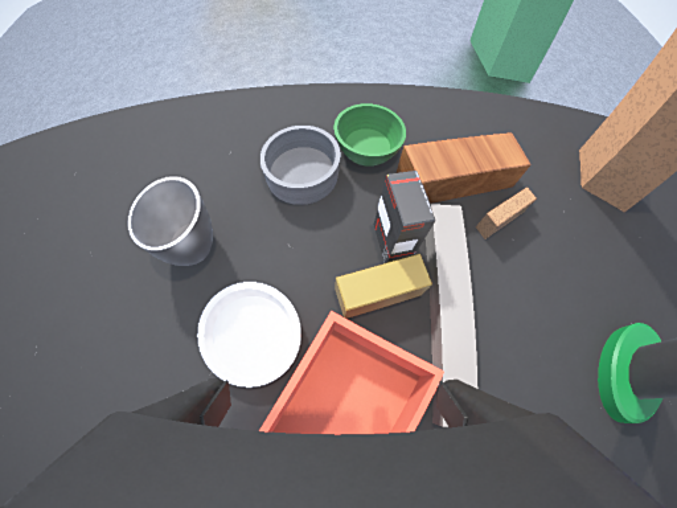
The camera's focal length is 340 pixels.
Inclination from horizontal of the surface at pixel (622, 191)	90°
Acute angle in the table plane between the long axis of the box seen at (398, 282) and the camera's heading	70°
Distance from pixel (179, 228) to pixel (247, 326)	9.8 cm
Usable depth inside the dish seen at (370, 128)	2.2 cm
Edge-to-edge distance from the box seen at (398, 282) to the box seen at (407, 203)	0.4 cm
